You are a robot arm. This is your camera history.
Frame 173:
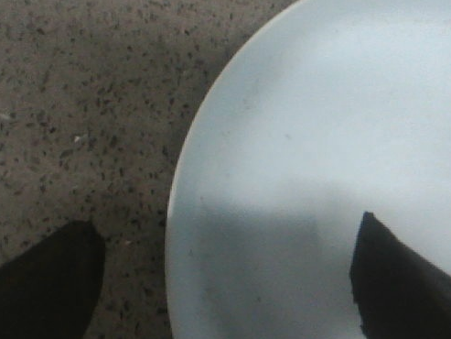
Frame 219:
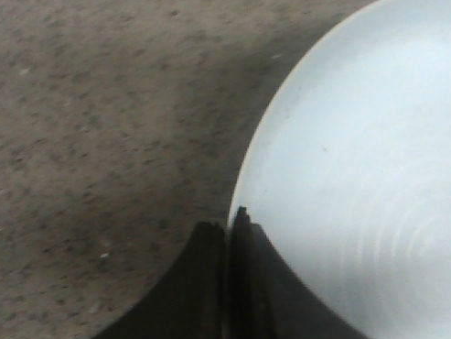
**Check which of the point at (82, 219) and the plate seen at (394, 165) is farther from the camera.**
the point at (82, 219)

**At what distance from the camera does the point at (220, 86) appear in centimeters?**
20.7 cm

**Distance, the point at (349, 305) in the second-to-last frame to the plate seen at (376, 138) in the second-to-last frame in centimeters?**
6.0 cm

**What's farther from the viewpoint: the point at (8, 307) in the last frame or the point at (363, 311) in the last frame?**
the point at (8, 307) in the last frame

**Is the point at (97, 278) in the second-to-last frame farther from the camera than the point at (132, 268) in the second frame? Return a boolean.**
false

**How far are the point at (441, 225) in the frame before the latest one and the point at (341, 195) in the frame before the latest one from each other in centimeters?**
3.9 cm

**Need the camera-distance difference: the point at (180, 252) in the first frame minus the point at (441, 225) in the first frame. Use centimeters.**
-2.7 cm

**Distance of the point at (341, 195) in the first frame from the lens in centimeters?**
16.0 cm

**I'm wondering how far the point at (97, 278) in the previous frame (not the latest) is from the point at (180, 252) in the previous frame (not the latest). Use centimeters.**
3.2 cm

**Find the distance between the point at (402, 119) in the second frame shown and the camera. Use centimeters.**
16.4 cm

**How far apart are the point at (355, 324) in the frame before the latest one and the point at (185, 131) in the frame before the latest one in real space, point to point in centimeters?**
8.8 cm

